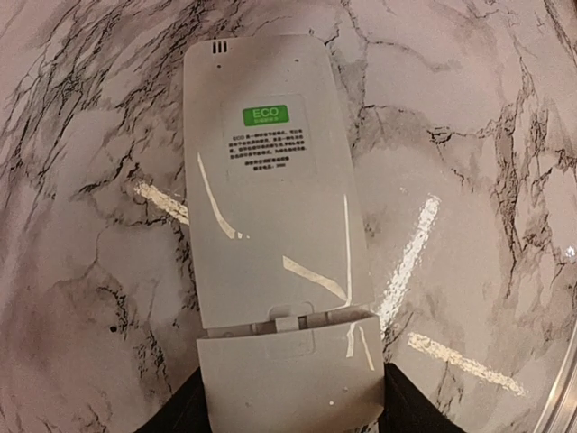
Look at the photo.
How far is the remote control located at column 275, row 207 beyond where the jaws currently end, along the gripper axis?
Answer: That'd be 2.2 centimeters.
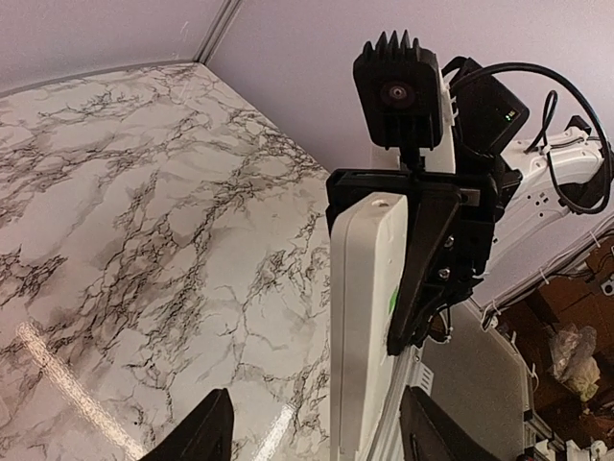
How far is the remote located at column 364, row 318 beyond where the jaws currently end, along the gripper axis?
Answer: That'd be 1.9 centimeters.
